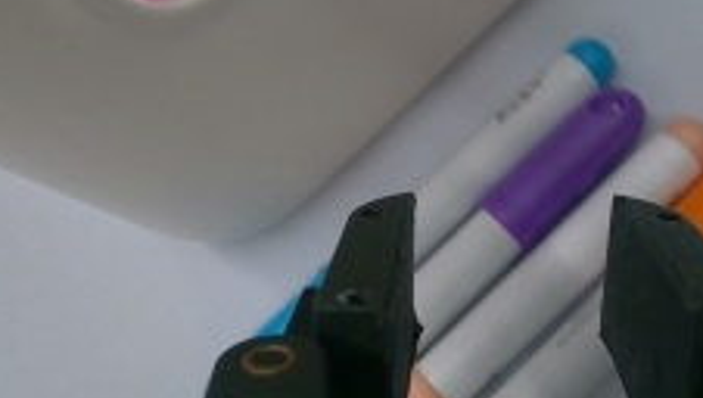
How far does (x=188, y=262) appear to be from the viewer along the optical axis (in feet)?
0.67

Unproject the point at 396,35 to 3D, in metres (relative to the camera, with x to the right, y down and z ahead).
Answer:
(0.011, -0.038, 0.159)

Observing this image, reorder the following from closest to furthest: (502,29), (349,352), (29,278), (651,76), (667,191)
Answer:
(349,352) → (667,191) → (651,76) → (502,29) → (29,278)

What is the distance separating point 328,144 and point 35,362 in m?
0.11

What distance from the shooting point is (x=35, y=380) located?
8.21 inches

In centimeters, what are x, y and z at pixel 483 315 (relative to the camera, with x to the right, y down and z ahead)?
(3.1, 2.7, 15.4)

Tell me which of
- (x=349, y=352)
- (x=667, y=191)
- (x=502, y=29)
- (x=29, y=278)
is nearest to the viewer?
(x=349, y=352)

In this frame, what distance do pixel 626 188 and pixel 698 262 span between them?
0.265 feet

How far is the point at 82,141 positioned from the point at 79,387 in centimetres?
9.9

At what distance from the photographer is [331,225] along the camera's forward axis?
0.628ft

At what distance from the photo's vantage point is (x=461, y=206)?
0.545ft

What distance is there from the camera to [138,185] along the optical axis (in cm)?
15.2

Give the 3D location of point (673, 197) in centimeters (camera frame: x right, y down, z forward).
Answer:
(7.6, 0.0, 15.1)

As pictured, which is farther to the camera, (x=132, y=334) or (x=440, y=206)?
(x=132, y=334)

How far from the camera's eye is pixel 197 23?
4.74 inches

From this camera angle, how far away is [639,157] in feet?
0.51

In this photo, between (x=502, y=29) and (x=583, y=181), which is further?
(x=502, y=29)

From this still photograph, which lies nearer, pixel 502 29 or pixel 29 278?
pixel 502 29

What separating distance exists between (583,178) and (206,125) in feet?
0.28

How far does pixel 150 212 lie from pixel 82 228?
0.07 m

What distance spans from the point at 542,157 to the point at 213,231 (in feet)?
0.28

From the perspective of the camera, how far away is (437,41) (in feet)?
0.56

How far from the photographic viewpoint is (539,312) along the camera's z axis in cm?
15.1
